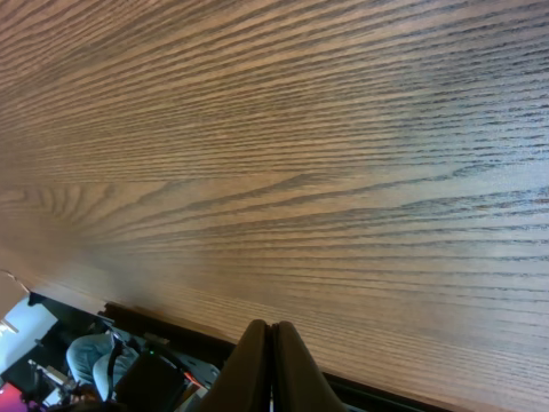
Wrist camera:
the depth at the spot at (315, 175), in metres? 0.179 m
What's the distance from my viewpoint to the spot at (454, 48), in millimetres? 116 mm
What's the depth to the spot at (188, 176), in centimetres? 23.0 cm
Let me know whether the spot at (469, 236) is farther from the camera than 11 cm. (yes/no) Yes
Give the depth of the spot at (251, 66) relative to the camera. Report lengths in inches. 6.2 in
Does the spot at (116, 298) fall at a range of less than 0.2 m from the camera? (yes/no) No
